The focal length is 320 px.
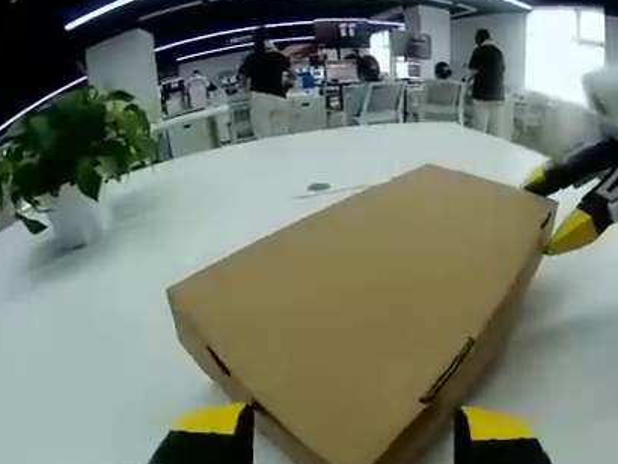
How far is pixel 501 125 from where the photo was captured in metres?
3.030

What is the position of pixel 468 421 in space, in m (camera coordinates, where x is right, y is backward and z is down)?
(0.052, -0.082, 0.063)

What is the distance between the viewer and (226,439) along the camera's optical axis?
80mm

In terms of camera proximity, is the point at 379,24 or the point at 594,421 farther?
the point at 379,24

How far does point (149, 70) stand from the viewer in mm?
4565

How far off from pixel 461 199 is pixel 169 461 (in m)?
0.261

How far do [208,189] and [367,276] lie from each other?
557 mm

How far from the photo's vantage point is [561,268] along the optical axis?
0.919 feet

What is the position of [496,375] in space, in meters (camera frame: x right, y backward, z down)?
(0.137, -0.187, 0.106)

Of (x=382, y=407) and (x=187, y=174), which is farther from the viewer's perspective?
(x=187, y=174)

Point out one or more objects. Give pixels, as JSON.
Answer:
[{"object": "white table", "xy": [39, 338]}]

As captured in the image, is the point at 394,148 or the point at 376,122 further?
the point at 376,122

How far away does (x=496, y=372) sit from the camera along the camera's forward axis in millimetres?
189

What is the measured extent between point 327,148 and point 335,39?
2.624 meters

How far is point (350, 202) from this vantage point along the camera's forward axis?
0.823ft

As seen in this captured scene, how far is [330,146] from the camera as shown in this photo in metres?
0.842

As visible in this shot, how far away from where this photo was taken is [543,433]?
0.134m

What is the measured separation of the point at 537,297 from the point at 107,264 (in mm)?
569
